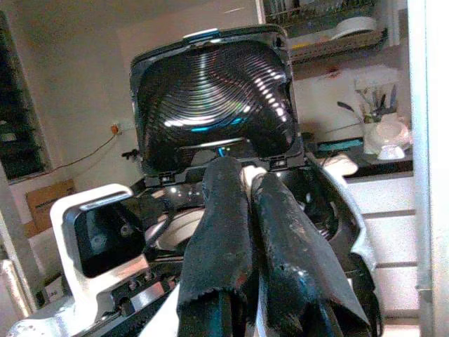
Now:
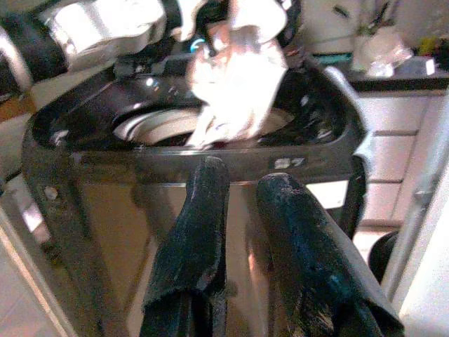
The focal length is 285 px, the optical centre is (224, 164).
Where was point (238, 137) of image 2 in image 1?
hidden
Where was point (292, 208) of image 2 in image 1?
on the gripper
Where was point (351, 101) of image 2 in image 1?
[344, 199]
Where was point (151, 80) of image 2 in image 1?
[175, 187]
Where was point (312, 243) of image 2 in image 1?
on the gripper
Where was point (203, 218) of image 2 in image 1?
on the gripper
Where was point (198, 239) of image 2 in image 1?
on the gripper
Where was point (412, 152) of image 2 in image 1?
hidden
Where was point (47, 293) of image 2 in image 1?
out of view
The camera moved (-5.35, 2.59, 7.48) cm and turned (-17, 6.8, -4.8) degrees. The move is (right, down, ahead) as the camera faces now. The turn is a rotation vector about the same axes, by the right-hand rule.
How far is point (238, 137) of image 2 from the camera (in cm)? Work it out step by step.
Same point in image 1: hidden, so can't triangulate
Depth by eye ≈ 46.8 cm
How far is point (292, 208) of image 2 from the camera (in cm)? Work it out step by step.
Same point in image 1: it moves with the camera, so can't triangulate
Depth by eye ≈ 7.3 cm
